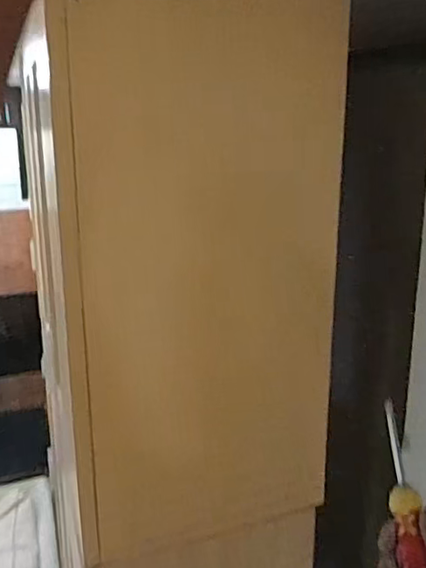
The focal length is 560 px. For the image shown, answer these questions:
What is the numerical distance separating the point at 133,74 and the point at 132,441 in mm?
605

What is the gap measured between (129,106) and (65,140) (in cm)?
10.1

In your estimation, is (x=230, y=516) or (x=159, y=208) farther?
(x=230, y=516)

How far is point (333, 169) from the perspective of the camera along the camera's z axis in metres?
0.861

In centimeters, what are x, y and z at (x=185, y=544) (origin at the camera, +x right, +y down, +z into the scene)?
(-4.9, 48.7, 107.6)

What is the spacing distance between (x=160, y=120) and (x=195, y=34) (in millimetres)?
127

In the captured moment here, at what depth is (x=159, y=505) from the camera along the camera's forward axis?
1.039 metres

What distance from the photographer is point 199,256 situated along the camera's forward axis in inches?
35.33

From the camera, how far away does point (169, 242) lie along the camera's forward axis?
87.0 centimetres

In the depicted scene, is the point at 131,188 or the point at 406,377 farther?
the point at 406,377

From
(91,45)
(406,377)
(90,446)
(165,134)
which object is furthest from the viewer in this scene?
(406,377)

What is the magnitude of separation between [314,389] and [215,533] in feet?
1.117

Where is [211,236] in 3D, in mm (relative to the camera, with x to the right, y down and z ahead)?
(-1, -77, 889)

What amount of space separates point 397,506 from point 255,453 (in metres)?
0.608

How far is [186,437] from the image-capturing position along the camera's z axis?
40.41 inches

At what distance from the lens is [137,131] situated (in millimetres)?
787

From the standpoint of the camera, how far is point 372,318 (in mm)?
1010

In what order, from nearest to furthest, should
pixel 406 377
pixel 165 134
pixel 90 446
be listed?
pixel 165 134 < pixel 90 446 < pixel 406 377

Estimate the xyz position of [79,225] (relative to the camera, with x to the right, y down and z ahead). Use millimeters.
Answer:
(-184, -83, 779)

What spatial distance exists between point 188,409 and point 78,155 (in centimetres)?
49.1

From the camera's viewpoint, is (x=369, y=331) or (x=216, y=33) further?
(x=369, y=331)

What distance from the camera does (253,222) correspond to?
0.888 m

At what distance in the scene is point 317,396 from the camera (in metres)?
1.009
